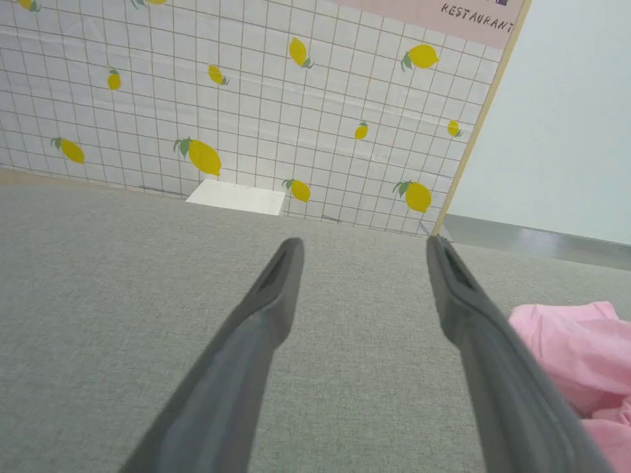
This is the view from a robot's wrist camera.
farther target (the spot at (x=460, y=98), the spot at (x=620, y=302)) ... The spot at (x=460, y=98)
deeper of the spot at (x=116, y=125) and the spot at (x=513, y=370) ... The spot at (x=116, y=125)
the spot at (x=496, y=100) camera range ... 89 cm
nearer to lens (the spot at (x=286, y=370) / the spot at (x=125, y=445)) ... The spot at (x=125, y=445)
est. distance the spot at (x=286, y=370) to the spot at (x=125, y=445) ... 10 cm
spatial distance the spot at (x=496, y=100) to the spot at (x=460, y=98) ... 24 cm
